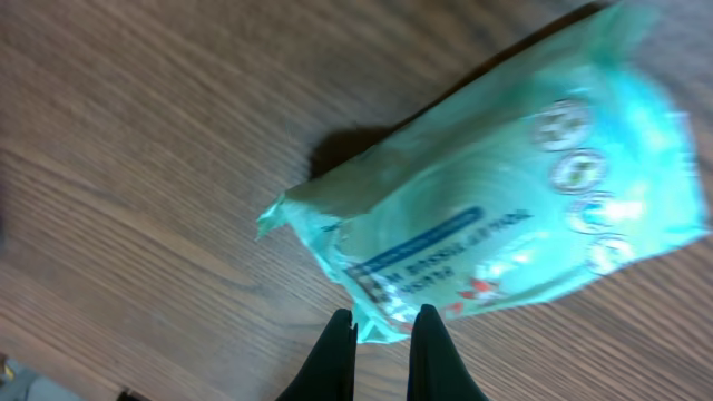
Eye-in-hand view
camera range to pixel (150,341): 24.7 centimeters
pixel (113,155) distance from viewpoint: 17.2 centimeters
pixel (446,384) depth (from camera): 6.1 centimeters
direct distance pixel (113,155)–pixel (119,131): 1.5 centimeters
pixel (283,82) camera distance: 13.1 centimeters
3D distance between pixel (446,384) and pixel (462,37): 9.5 centimeters
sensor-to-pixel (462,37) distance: 10.8 centimeters
